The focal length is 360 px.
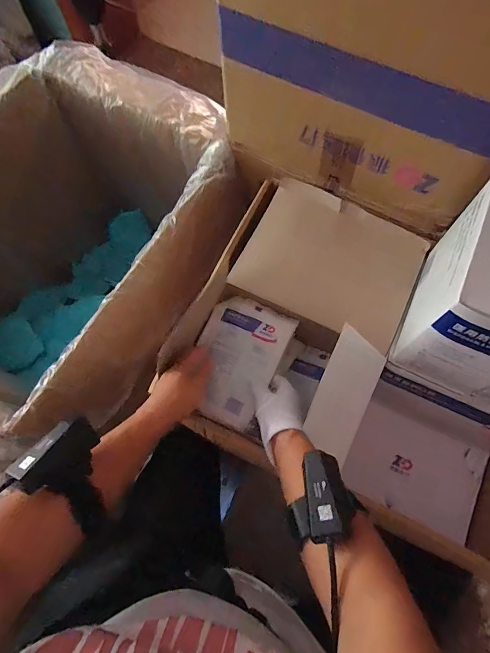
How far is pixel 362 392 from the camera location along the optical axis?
0.483 metres

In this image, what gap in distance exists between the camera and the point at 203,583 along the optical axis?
0.390 meters

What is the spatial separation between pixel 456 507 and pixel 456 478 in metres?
0.050

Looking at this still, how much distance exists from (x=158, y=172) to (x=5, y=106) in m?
0.388

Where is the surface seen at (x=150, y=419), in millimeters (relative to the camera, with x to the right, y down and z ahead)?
(-101, 100, 391)

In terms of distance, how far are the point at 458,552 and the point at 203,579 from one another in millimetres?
385

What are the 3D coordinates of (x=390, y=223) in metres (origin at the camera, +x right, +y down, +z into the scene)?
(0.231, -0.162, 0.573)

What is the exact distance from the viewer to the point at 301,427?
42.3 cm

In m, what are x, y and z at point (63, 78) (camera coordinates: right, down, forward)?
(-0.336, -0.462, 0.710)

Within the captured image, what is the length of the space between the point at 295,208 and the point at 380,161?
13.6 cm

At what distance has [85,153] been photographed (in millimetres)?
876

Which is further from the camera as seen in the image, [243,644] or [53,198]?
[53,198]

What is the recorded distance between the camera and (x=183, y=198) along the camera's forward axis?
60.8 centimetres

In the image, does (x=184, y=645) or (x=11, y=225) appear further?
(x=11, y=225)

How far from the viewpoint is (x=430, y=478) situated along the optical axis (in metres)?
0.676

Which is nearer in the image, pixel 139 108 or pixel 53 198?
pixel 139 108

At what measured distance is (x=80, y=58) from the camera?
28.99 inches

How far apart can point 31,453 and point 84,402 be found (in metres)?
0.242

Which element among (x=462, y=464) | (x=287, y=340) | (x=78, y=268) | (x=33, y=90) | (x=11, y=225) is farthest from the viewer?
(x=78, y=268)

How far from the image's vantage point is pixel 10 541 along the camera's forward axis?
282 mm

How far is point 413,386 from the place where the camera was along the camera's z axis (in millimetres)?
536

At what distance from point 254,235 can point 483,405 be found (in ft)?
1.368

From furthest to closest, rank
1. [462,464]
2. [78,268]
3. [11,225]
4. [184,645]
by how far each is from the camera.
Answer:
[78,268] > [11,225] > [462,464] > [184,645]
